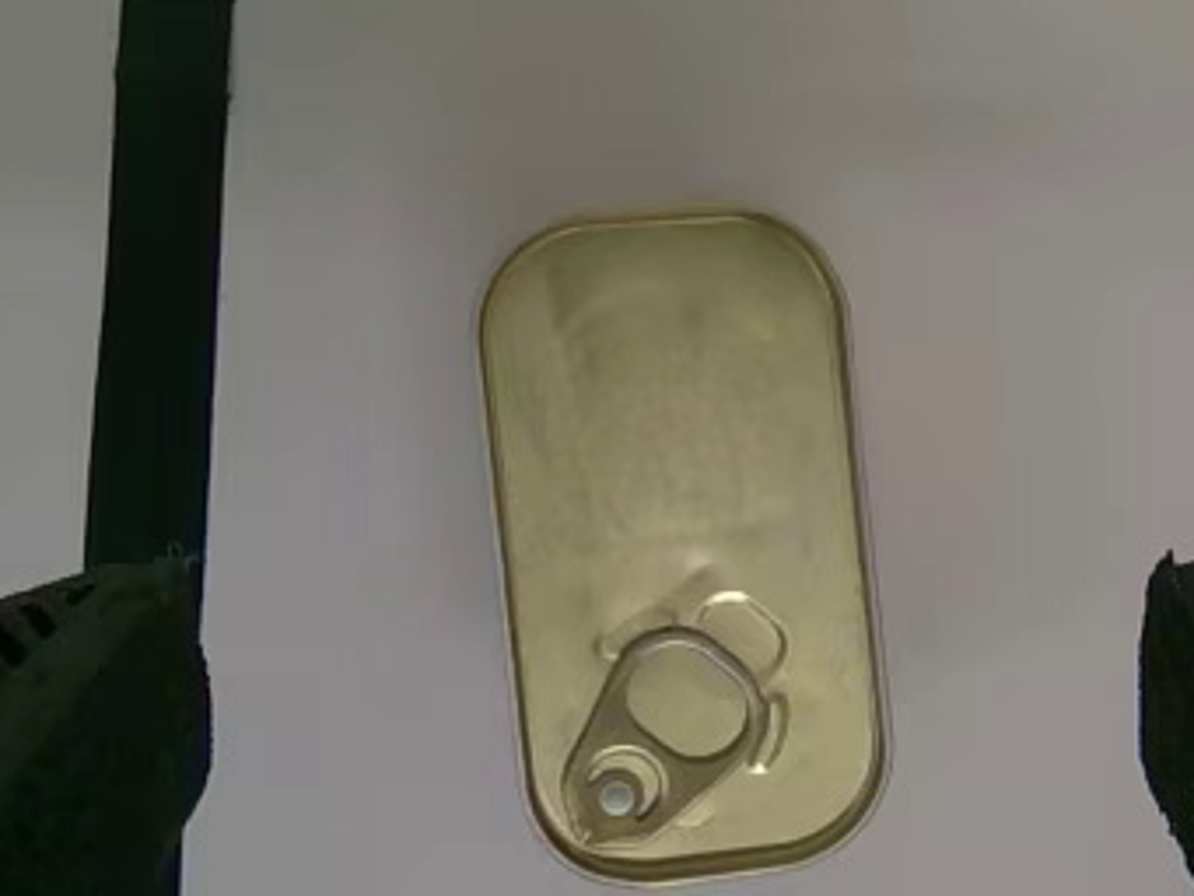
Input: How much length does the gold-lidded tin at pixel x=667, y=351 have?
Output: approx. 9.9 cm
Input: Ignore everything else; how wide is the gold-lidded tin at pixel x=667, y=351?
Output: approx. 5.4 cm
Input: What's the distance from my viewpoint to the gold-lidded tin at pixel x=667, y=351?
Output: approx. 20.6 cm
